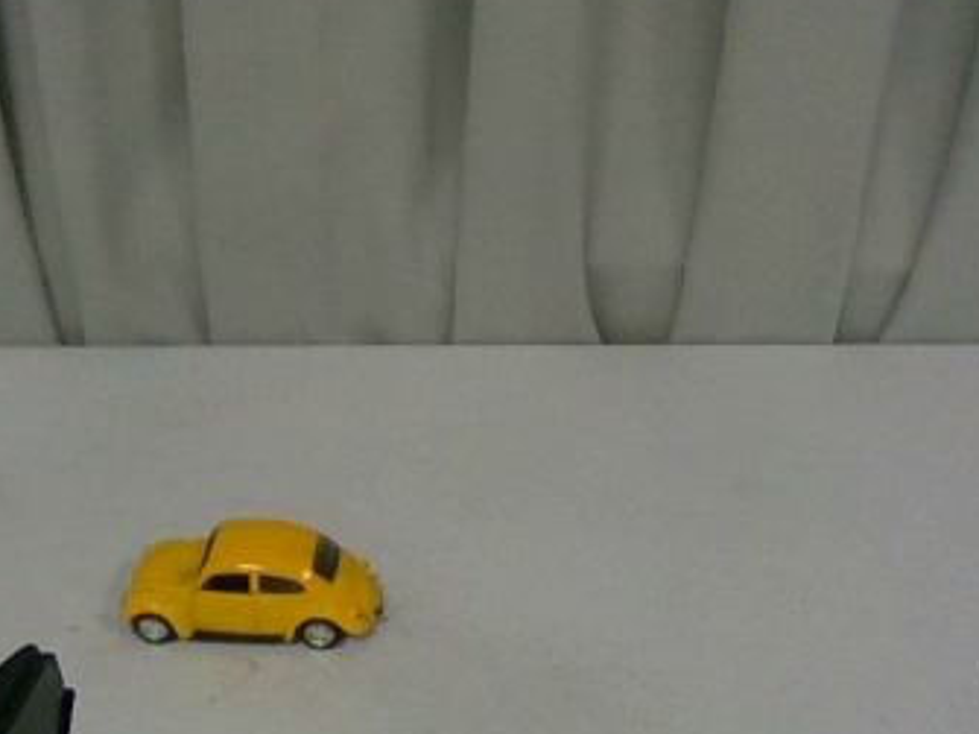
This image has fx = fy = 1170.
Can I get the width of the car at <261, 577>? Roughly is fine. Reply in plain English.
The span of the car at <261, 577> from edge to edge is 2 in.
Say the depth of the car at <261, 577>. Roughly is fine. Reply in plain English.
The estimated depth of the car at <261, 577> from the camera is 17 in.
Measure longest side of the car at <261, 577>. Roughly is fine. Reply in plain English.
The longest measurement of the car at <261, 577> is around 4 in.
